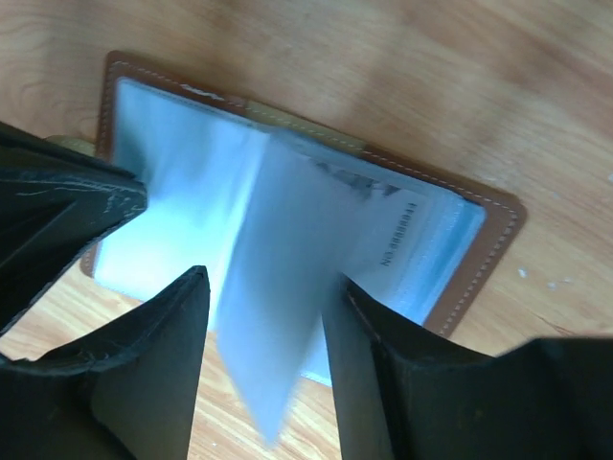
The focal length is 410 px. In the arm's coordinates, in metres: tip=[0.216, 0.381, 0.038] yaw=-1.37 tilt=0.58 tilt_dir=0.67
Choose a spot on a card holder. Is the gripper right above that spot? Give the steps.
Card holder: at (130, 67)
Spot straight below the gripper: (257, 266)
Error right in the picture ≈ -0.053 m
Error up in the picture ≈ 0.072 m
Picture right, in the arm's axes = (cos(yaw), sin(yaw)) = (cos(-1.37), sin(-1.37)) = (0.199, -0.980)
Picture up, in the arm's axes = (-sin(yaw), cos(yaw)) = (0.980, 0.199)
Move = error right * picture right + error up * picture up = -0.053 * (0.199, -0.980) + 0.072 * (0.980, 0.199) = (0.060, 0.066) m
New position = tip + move = (0.216, 0.381) + (0.060, 0.066) = (0.276, 0.447) m
Distance to move = sqrt(0.060^2 + 0.066^2) = 0.089 m
Lined up (within 0.02 m)? 0.089 >= 0.02, so no
